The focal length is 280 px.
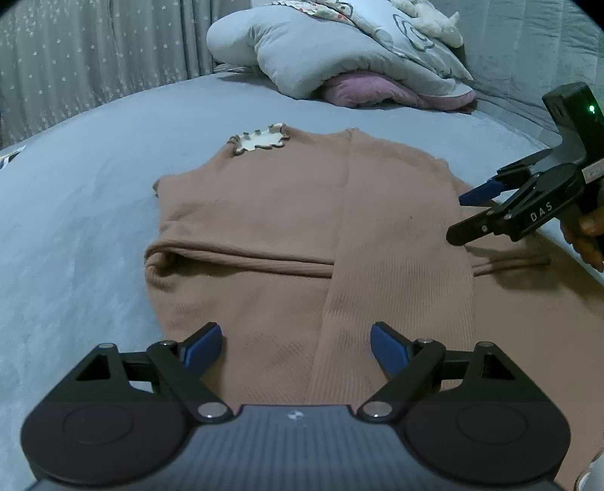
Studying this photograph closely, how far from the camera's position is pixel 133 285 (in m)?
0.187

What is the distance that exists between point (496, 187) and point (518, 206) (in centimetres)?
9.6

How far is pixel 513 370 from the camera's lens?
0.210ft

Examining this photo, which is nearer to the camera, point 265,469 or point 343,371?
point 265,469

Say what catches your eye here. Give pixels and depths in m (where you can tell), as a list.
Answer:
- starred curtain (94, 57)
- heaped grey quilt (302, 57): 0.539 m
- grey-blue bed (94, 212): 0.263 m
- pink blanket (378, 93): 0.529 m

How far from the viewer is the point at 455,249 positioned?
0.194 meters

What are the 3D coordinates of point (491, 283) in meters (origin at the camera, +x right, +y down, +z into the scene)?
(0.153, 0.018, 0.180)

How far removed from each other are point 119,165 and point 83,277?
0.246 m

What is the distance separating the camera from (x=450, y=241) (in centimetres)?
19.9

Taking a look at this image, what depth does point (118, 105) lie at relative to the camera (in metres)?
0.825

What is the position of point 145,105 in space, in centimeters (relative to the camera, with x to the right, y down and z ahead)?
(-48.9, -50.9, 72.0)

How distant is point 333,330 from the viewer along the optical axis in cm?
14.9

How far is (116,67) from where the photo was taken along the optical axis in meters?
1.435

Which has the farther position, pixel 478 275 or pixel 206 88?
pixel 206 88

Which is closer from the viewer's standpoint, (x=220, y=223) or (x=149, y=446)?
(x=149, y=446)

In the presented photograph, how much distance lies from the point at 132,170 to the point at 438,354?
40.9 cm

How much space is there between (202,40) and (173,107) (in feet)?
5.713

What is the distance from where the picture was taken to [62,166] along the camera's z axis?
40.3 cm
